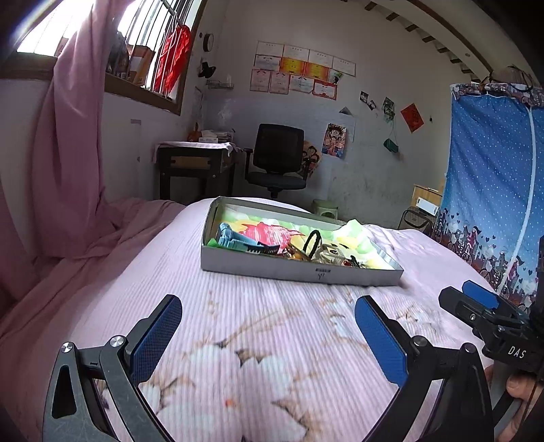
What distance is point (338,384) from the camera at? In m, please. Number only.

0.129

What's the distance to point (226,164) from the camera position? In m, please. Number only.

1.431

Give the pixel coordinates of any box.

(299,272)

